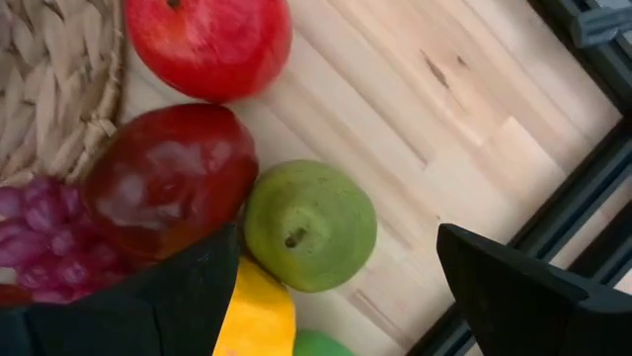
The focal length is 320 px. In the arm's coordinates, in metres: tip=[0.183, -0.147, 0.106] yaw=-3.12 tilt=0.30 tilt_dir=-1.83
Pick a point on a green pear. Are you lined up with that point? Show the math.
Green pear: pixel (310, 226)
Spot straight below the gripper: (328, 214)
Offset right in the picture ≈ -0.008 m
Offset up in the picture ≈ -0.005 m
Picture right, in the arm's axes = (cos(yaw), sin(yaw)) = (cos(-3.12), sin(-3.12)) = (-1.000, -0.022)
Picture up, in the arm's axes = (-sin(yaw), cos(yaw)) = (0.022, -1.000)
Move = offset right · picture right + offset up · picture up = -0.008 · (-1.000, -0.022) + (-0.005) · (0.022, -1.000) = (0.008, 0.005) m
Target = tip + move = (0.183, -0.147) + (0.008, 0.005) = (0.191, -0.142) m
Distance to move = √(0.008² + 0.005²) = 0.009 m
Lined up (within 0.02 m)? 0.009 < 0.02, so yes
